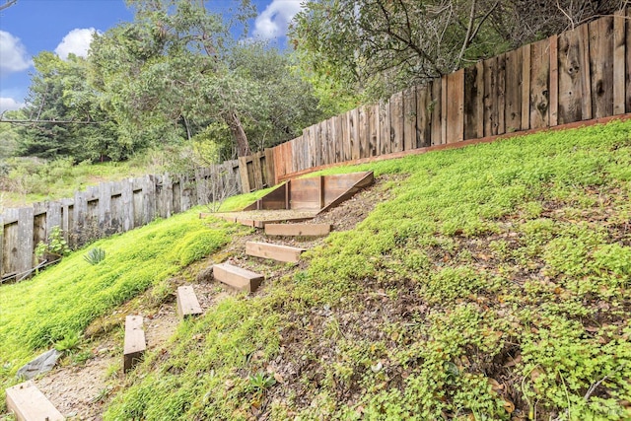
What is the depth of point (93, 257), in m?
4.008
